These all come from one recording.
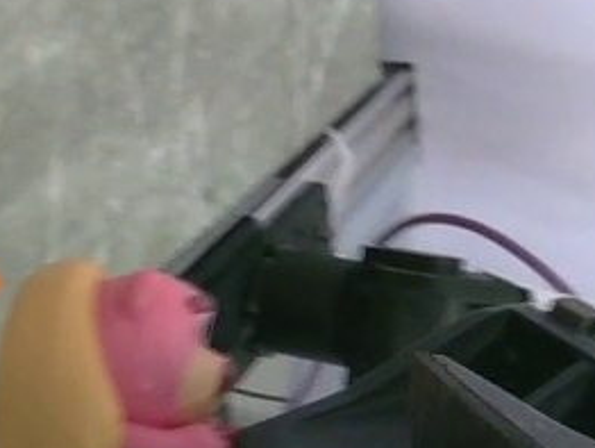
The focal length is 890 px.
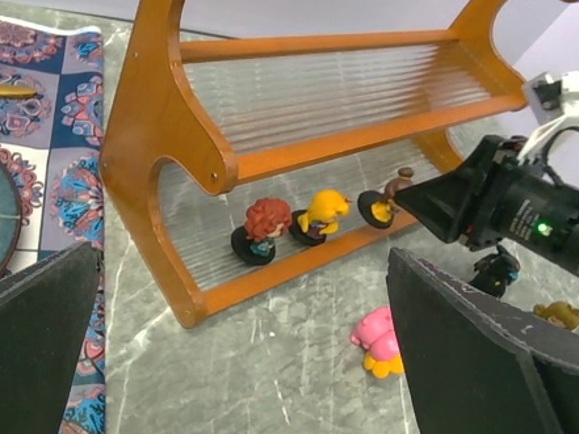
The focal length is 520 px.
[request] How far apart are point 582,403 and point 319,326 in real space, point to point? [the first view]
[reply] 12 inches
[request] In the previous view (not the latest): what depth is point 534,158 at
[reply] 29 inches
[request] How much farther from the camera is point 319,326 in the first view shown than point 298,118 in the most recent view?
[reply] 3 inches
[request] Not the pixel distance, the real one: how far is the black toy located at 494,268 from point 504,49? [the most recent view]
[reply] 20 inches
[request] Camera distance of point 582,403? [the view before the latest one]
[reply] 7 inches
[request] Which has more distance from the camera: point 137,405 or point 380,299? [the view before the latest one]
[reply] point 380,299
